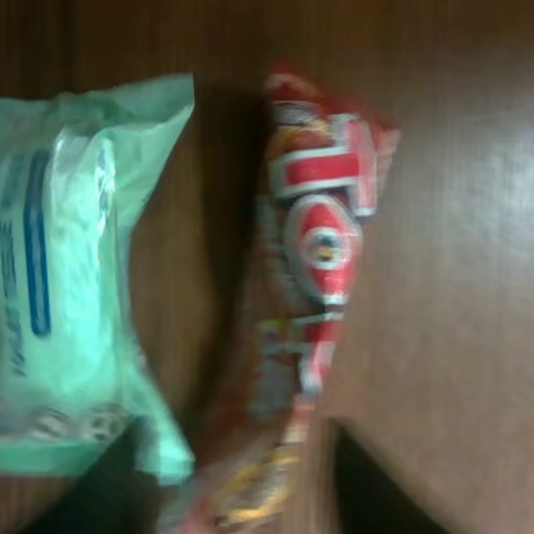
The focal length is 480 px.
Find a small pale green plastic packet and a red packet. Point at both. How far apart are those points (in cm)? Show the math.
Small pale green plastic packet: at (54, 160), depth ≈ 12.1 cm
Red packet: at (331, 147), depth ≈ 13.6 cm
Difference in the image plane ≈ 7.3 cm
Depth difference = 13.6 − 12.1 = 1.5 cm
Straight-line distance = √(difference in the image plane² + depth difference²) = √(7.3² + 1.5²) = 7.5 cm
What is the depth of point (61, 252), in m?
0.123
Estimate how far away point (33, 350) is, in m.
0.127
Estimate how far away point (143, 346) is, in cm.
18.0
